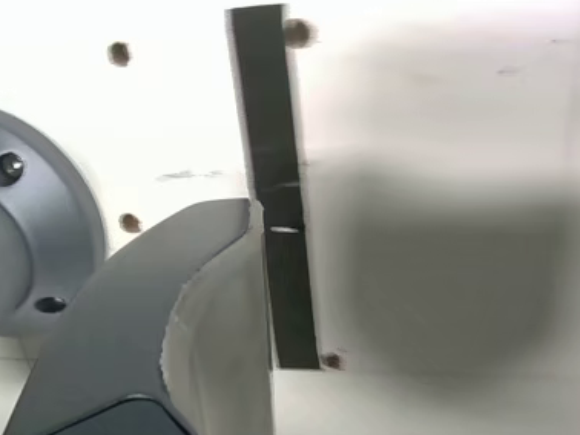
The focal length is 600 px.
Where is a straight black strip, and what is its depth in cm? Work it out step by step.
Position in the image: (275, 184)
Endpoints: (252, 191), (301, 185)
Apparent span = sqrt((301 - 252)^2 + (191 - 185)^2) = 49 px
True span ≈ 1.9 cm
Depth = focal length * true span / apparent span = 600 * 1.9 / 49 = 23.3 cm
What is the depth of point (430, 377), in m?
0.255
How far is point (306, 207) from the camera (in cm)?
22.7
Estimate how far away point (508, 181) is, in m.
0.208
